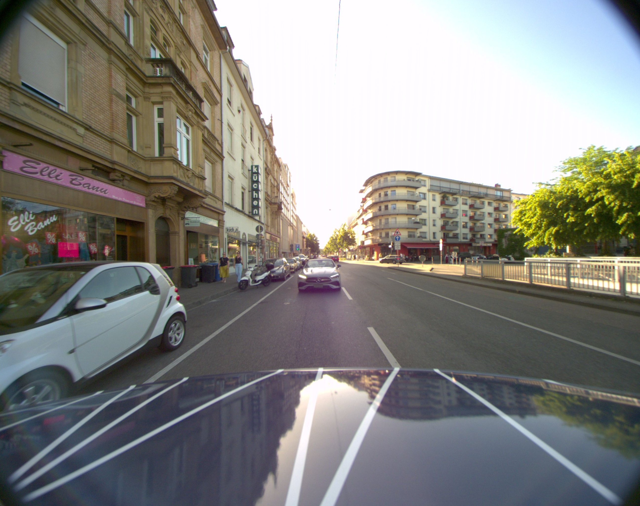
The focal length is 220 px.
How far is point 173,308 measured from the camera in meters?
3.96

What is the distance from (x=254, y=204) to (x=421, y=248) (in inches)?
1556

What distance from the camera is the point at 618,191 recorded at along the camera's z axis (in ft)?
45.9

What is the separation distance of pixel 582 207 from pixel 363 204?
160 ft

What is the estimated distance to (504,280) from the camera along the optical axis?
34.2ft

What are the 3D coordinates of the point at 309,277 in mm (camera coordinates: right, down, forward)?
(-509, 895, 9387)

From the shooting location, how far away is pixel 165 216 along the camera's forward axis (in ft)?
32.0

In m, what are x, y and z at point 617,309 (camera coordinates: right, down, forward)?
(8.03, 1.46, 6.10)

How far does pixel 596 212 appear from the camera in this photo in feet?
48.1

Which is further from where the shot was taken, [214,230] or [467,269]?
[214,230]

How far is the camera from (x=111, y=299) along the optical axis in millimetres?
3342

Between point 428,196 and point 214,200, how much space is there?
46.5m

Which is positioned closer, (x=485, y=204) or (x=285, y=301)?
(x=285, y=301)

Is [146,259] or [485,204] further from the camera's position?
[485,204]

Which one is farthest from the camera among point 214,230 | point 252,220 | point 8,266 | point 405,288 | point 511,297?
point 252,220

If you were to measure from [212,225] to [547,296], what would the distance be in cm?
1632

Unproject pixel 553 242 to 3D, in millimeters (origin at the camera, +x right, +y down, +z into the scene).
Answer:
(19456, -1087, 18837)

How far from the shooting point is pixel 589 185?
1486 cm

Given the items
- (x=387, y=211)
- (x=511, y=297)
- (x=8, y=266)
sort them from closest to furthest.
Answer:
1. (x=8, y=266)
2. (x=511, y=297)
3. (x=387, y=211)

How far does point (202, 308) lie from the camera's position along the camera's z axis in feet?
25.4

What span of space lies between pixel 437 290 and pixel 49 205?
13173mm

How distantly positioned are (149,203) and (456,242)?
5691 centimetres

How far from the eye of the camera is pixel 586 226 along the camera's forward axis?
15.3m
